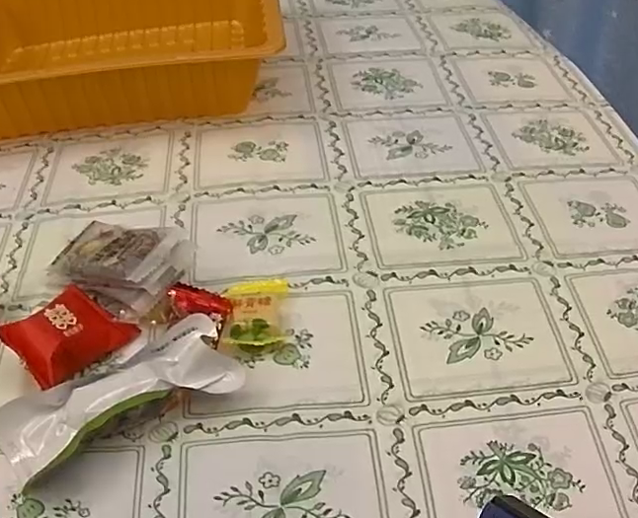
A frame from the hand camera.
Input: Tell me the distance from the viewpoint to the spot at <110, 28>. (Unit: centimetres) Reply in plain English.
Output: About 63.0 cm from the camera.
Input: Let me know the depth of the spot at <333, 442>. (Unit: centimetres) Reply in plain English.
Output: Depth: 31.3 cm.
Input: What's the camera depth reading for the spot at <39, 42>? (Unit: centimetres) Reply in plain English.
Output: About 62.8 cm.
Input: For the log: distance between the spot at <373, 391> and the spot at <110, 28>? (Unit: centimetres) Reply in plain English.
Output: Best guess: 45.4 cm.
